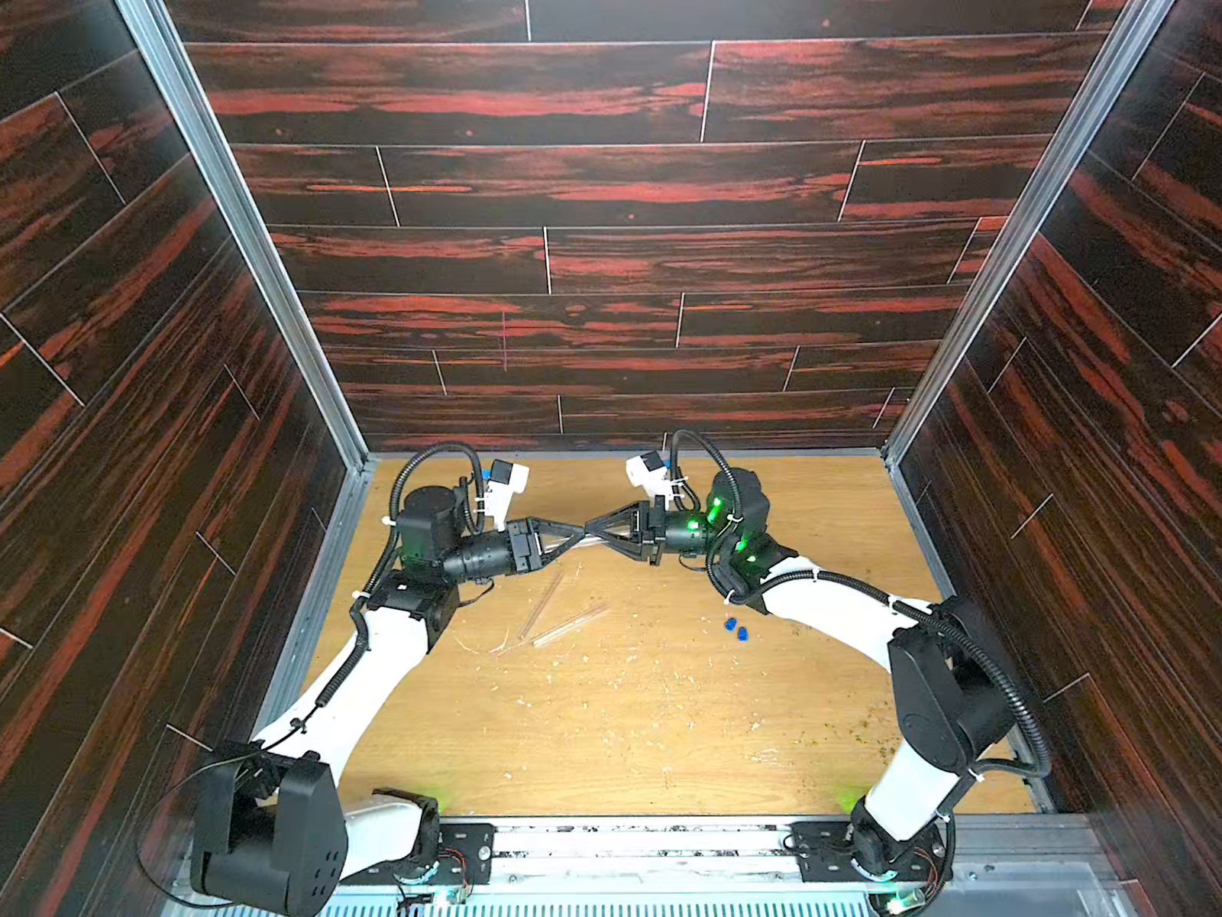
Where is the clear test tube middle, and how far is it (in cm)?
(555, 584), 101.0 cm
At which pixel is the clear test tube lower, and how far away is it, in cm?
(599, 613), 97.8 cm
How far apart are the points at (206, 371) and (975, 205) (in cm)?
115.8
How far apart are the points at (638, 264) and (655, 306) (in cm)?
8.1
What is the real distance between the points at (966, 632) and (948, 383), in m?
0.767
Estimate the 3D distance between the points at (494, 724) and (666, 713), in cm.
26.7
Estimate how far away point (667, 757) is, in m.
0.830
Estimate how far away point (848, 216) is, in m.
0.850
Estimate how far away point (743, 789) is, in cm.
80.8
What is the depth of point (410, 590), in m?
0.606
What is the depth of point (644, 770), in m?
0.818
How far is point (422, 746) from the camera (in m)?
0.841
